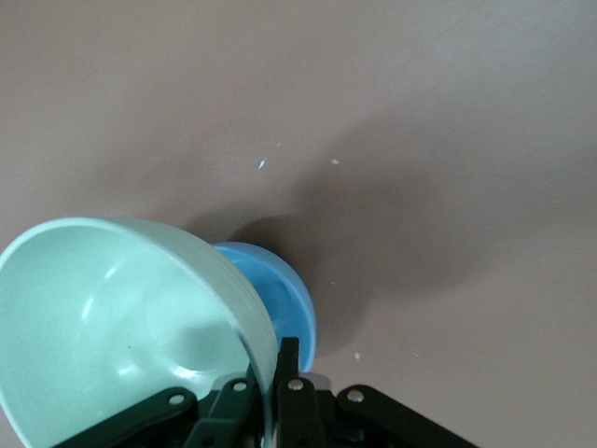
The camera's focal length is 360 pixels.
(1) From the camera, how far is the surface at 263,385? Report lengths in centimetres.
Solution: ~12.1 cm
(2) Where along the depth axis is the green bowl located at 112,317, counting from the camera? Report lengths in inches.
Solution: ~7.1 in
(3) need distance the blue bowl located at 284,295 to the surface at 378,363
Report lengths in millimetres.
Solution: ~114 mm
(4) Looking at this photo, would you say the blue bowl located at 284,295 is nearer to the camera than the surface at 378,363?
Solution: Yes
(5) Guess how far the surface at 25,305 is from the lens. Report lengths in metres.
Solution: ~0.153 m
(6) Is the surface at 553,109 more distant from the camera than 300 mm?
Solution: No
